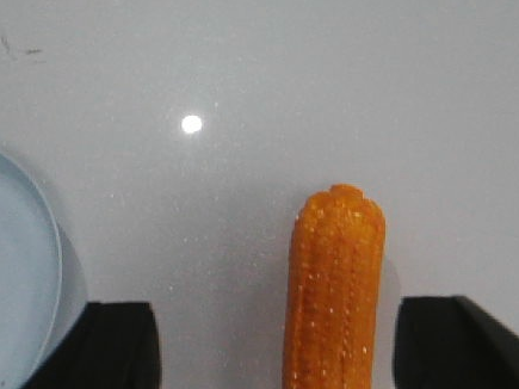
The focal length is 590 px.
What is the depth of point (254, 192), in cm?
32.9
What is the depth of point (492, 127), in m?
0.336
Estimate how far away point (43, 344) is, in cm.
28.5
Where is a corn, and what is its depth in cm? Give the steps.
Position in the image: (339, 234)
Opposite edges: (285, 331), (373, 339)
Apparent span = √((373 − 285)² + (339 − 331)²) = 88 px
Physical span ≈ 3.9 cm
Distance = focal length × physical span / apparent span = 590 × 3.9 / 88 = 26.1 cm
